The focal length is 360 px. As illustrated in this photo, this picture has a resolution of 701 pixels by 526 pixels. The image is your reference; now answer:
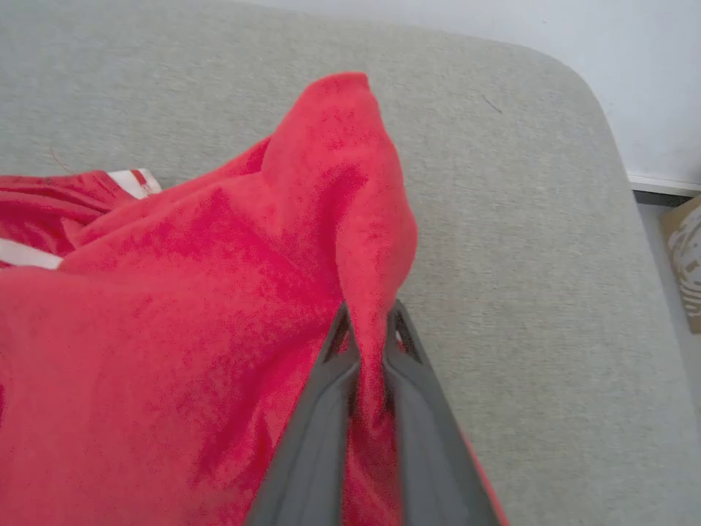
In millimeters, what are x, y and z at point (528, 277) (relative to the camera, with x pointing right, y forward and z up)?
(109, 216, -9)

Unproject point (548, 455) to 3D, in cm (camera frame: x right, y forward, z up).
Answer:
(10.3, 18.0, -10.0)

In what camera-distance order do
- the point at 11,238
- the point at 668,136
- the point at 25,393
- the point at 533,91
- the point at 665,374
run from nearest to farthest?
the point at 25,393, the point at 11,238, the point at 665,374, the point at 533,91, the point at 668,136

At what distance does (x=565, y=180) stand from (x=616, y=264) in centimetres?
7.0

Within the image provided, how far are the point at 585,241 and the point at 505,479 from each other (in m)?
0.162

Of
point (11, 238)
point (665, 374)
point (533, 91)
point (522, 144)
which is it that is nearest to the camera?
point (11, 238)

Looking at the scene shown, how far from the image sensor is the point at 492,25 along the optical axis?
403 millimetres

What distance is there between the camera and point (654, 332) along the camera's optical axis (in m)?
0.220

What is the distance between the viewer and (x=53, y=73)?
23.0 cm

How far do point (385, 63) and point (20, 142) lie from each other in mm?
242

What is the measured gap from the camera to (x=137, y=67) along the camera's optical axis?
0.241 m

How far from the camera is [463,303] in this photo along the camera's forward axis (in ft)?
0.661

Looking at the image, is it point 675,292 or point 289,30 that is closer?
point 289,30

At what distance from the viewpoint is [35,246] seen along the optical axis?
168 mm

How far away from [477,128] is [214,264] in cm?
21.2

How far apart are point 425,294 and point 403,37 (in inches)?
9.19

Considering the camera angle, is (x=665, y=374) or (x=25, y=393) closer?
(x=25, y=393)

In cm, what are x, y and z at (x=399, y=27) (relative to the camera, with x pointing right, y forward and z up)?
(4.2, 31.0, 20.6)

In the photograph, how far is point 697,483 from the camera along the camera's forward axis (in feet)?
0.613

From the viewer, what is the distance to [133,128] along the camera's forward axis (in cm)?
21.8

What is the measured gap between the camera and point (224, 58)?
0.255 meters

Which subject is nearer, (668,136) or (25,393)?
(25,393)

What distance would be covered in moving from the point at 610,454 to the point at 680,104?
563 mm
